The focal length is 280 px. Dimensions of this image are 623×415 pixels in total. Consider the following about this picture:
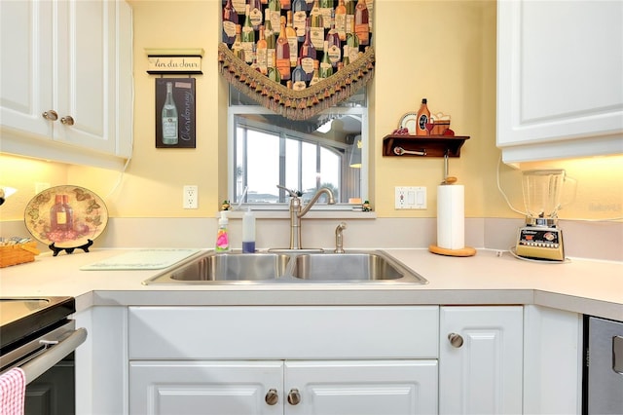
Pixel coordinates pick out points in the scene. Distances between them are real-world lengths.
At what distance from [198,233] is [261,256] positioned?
1.23 ft

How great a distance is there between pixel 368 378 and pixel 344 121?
135 centimetres

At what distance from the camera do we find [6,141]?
0.92 metres

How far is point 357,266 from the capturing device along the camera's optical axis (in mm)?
1396

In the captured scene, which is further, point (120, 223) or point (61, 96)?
point (120, 223)

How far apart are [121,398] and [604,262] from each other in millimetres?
1832

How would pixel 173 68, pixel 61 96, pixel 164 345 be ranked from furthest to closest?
pixel 173 68 > pixel 61 96 > pixel 164 345

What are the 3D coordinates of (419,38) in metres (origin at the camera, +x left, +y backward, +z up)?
(-0.56, -1.48, 0.88)

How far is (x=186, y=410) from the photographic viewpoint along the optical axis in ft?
2.74

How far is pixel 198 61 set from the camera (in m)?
1.44

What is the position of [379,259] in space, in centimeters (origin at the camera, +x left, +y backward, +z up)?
(-32, -135, -25)

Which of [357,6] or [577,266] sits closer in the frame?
[577,266]

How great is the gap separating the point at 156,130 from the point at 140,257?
2.20 ft

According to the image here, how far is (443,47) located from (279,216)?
4.02 ft

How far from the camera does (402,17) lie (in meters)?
1.48

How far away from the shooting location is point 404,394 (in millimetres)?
844

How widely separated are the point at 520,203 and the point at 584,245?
29cm

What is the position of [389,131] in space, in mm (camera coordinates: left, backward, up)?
(-410, -1489, 400)

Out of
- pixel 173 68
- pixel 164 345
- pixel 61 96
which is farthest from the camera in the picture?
pixel 173 68

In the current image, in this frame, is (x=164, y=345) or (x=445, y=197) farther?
(x=445, y=197)

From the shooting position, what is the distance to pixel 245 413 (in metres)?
0.84

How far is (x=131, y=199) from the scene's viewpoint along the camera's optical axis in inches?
58.3

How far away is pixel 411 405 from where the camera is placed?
0.85 metres
